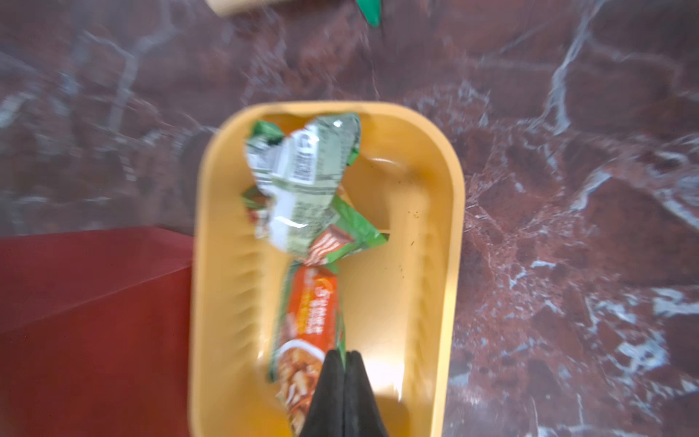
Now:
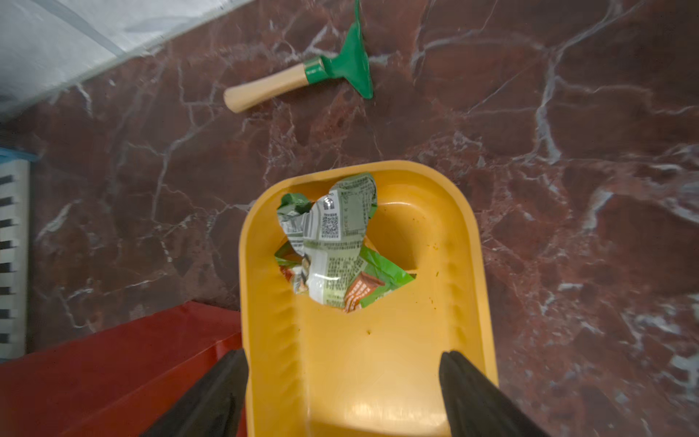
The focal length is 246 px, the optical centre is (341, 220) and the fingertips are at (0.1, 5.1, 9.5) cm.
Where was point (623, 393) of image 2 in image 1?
[567, 370]
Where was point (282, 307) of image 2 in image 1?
[246, 250]
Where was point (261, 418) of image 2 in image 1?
[208, 355]
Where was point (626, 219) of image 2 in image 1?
[616, 205]
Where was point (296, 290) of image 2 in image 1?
[260, 234]
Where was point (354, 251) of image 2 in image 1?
[325, 198]
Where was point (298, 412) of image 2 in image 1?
[250, 355]
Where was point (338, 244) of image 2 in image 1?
[308, 188]
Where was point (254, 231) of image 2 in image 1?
[221, 160]
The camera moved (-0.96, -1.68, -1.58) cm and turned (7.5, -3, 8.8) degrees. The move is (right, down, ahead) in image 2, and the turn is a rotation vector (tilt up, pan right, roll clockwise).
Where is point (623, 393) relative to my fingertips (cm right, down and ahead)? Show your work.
In image 1: (567, 370)
Lens distortion: small, but non-square pixels can throw off triangulation
Depth by eye ≈ 16.9 cm
Right of the camera ≈ 19.5 cm
Down from the camera ≈ 11.1 cm
From the fingertips = (right, down, depth) - fingertips = (19.5, 11.1, 16.9) - (0.1, 5.1, 9.5) = (19.4, 6.0, 7.4) cm
Between the fingers? no
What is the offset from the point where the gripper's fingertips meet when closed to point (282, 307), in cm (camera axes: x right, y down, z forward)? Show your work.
In image 1: (246, 250)
Lens distortion: small, but non-square pixels can throw off triangulation
Depth by eye ≈ 21.4 cm
Right of the camera ≈ -5.1 cm
Down from the camera ≈ 7.1 cm
From the fingertips = (right, down, depth) - fingertips = (-5.1, 7.1, 21.4) - (0.1, 5.1, 9.5) = (-5.2, 2.0, 11.9) cm
Between the fingers? no
